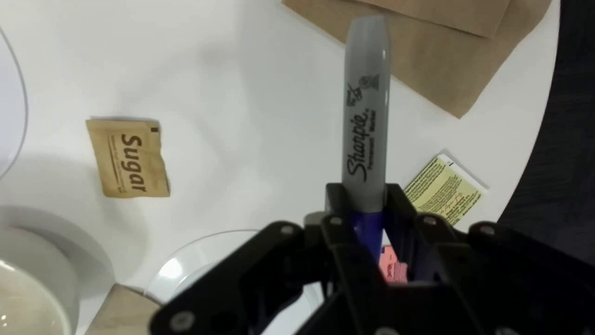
Who is nearer to the camera, the spot at pixel [232, 157] or the marker at [365, 120]? Answer: the marker at [365, 120]
What depth would a depth sensor at the camera report for the spot at pixel [479, 57]? Answer: 262 mm
Estimate depth: the spot at pixel [29, 238]. Answer: 244 mm
Which is closest to the camera between the spot at pixel [11, 103] and the spot at pixel [567, 125]? Answer: the spot at pixel [11, 103]
